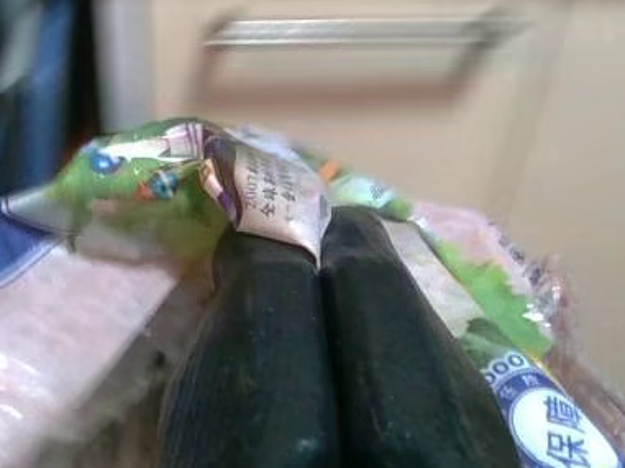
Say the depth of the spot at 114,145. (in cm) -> 10.9 cm.
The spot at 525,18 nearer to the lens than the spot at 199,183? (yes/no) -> No.
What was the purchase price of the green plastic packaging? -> The photo cannot show its price.
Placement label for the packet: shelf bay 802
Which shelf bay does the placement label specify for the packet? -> Shelf bay 802
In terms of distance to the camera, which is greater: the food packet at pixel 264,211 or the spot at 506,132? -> The spot at 506,132.
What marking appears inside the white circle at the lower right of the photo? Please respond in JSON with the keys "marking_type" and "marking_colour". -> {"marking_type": "Chinese characters", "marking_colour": "blue"}
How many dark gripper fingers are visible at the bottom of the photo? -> Two gripper fingers
